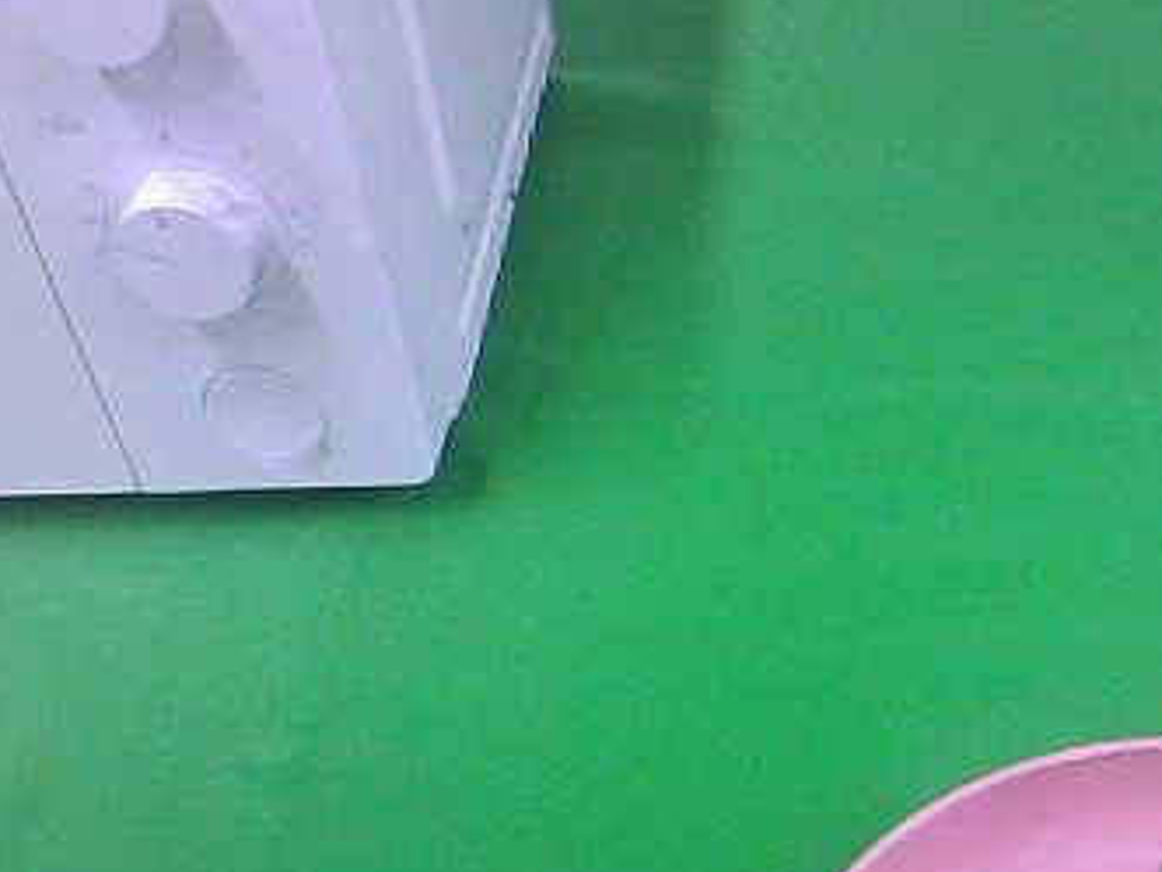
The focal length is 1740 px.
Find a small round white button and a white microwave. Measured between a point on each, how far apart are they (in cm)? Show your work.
Small round white button: at (264, 411), depth ≈ 51.0 cm
White microwave: at (71, 176), depth ≈ 45.5 cm
Gap across the image ≈ 6.2 cm
Depth gap = 51.0 − 45.5 = 5.5 cm
Total distance = √(gap across the image² + depth gap²) = √(6.2² + 5.5²) = 8.3 cm
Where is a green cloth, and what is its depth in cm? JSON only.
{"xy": [1013, 365], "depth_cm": 57.4}
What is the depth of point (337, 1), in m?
0.439
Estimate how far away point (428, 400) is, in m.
0.521
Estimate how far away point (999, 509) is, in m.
0.530
